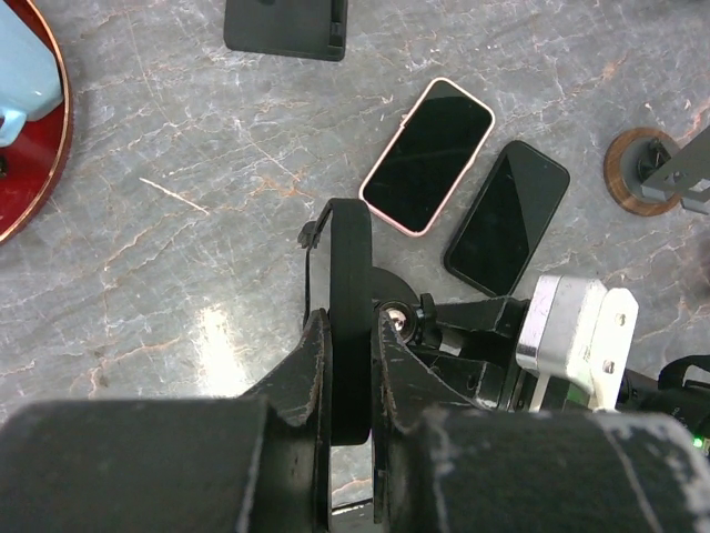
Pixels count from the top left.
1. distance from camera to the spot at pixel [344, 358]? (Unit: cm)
roughly 10.3 cm
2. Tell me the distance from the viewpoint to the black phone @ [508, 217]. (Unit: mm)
roughly 426 mm
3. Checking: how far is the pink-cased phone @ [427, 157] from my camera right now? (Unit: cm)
roughly 41.6 cm
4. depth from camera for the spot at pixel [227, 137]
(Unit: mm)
roughly 405 mm
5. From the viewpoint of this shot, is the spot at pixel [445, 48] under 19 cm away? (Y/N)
N
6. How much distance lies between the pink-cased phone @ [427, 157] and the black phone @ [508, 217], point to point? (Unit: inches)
roughly 3.9 in
